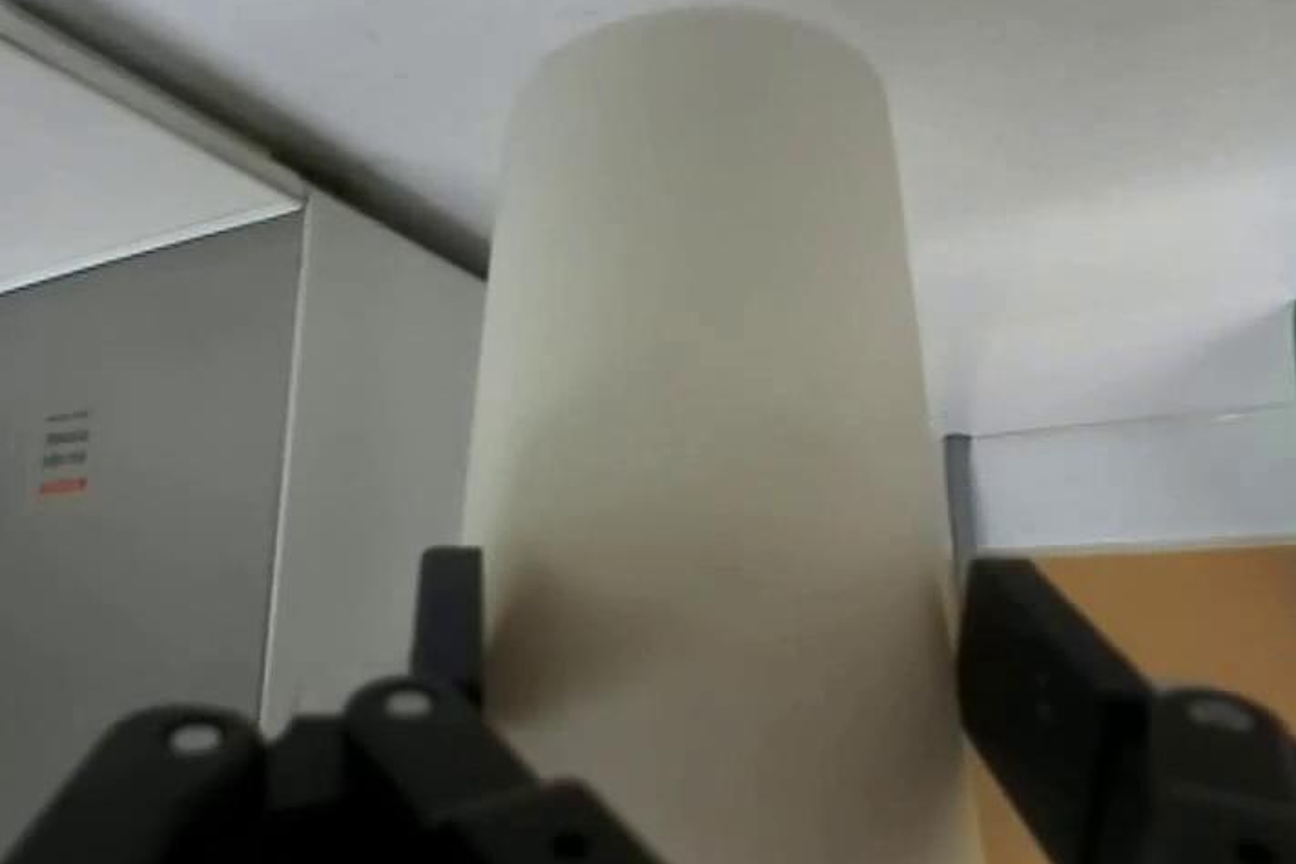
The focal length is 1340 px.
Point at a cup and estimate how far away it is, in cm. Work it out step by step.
Pixel: (709, 363)
Endpoints: (467, 502), (938, 451)
Span in the image = √((938 - 467)² + (502 - 451)²) = 474 px
Actual span ≈ 6.1 cm
Distance = focal length · actual span / span in the image = 1340 · 6.1 / 474 = 17.2 cm
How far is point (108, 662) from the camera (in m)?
0.355
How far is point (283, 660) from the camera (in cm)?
32.4
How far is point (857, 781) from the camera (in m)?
0.145
